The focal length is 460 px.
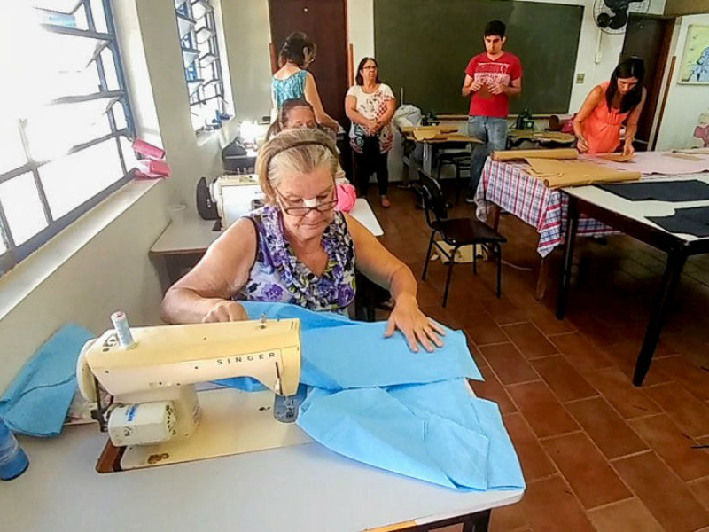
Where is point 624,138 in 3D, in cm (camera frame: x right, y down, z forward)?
(191, -90, 321)

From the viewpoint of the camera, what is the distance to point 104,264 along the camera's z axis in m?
1.55

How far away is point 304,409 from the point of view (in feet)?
2.94

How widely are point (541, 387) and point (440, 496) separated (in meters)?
1.56

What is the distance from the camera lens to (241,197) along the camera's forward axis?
196cm

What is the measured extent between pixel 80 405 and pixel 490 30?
3.79 metres

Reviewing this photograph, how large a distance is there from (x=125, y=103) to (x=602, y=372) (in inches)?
103

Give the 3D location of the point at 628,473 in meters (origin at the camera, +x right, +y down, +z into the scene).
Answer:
(1.02, 0.77, 1.69)

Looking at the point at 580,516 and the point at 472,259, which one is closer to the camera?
the point at 580,516

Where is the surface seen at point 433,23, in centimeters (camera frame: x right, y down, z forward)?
(88, -268, 505)

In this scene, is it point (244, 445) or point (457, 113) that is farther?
point (457, 113)

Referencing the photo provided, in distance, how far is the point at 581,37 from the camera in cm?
549

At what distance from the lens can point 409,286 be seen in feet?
4.43

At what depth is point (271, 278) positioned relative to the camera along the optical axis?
1336mm

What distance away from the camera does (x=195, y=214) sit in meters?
2.51

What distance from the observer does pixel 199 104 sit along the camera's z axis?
374cm

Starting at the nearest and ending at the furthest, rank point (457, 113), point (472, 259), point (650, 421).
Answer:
point (650, 421) < point (472, 259) < point (457, 113)

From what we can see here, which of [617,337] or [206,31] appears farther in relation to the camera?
[206,31]

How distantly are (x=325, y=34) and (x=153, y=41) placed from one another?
3.19 m

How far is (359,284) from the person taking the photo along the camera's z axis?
1.84m

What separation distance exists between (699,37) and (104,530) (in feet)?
26.0

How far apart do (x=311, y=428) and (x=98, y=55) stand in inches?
75.6

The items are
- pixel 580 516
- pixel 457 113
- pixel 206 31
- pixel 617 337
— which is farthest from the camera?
pixel 457 113
